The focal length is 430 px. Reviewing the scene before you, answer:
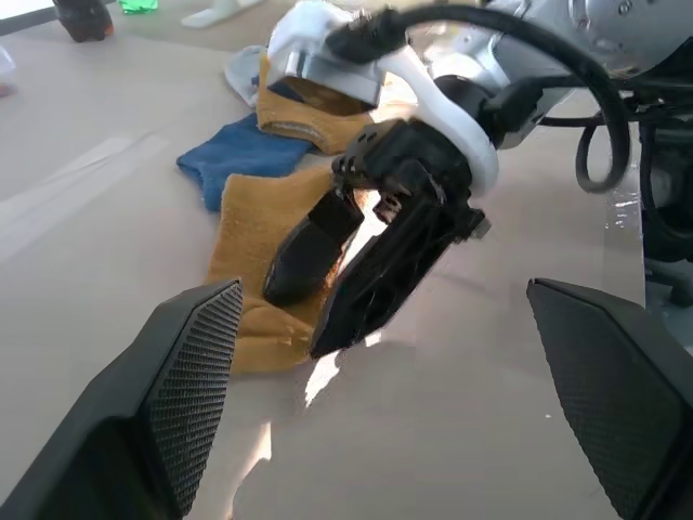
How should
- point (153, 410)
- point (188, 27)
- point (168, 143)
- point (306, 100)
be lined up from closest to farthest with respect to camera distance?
point (153, 410)
point (306, 100)
point (168, 143)
point (188, 27)

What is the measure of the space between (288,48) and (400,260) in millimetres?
94

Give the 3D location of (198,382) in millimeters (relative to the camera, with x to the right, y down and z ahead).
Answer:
(-26, 21, 75)

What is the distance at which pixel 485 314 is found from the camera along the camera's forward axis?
23.7 cm

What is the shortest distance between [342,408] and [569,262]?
0.17m

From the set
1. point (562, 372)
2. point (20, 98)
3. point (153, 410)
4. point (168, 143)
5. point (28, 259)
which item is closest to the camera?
point (153, 410)

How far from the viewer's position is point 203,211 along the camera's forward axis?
0.31 m

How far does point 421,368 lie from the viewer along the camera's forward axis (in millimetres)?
213

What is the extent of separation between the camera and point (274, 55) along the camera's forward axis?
0.570 feet

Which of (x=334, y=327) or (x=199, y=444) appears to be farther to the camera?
(x=334, y=327)

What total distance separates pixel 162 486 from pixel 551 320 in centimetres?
8.1

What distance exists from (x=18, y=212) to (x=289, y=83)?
0.864ft

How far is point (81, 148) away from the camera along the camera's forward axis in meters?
0.38

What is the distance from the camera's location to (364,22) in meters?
0.14

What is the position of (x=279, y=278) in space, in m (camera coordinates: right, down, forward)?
(-0.034, 0.007, 0.219)

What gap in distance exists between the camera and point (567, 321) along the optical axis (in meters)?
0.09

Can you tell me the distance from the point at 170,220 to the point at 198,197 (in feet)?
0.10

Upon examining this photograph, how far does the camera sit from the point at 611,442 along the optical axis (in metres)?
0.07

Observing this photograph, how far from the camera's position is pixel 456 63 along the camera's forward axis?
205 millimetres

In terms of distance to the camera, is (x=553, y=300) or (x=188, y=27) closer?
(x=553, y=300)

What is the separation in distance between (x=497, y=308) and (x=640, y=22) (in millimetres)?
146

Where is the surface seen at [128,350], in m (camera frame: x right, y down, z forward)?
(-0.035, 0.014, 0.069)

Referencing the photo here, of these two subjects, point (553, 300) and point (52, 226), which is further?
point (52, 226)
